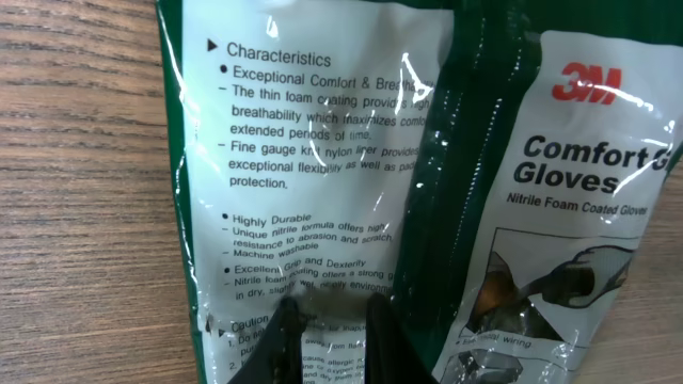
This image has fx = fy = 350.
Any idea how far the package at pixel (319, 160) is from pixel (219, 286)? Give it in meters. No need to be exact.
0.04 m
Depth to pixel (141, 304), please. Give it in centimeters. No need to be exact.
9 cm
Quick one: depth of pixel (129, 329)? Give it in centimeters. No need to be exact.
9 cm
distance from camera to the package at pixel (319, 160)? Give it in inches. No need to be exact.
3 in
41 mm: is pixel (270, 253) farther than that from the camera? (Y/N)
Y
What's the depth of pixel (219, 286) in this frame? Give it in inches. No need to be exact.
3 in
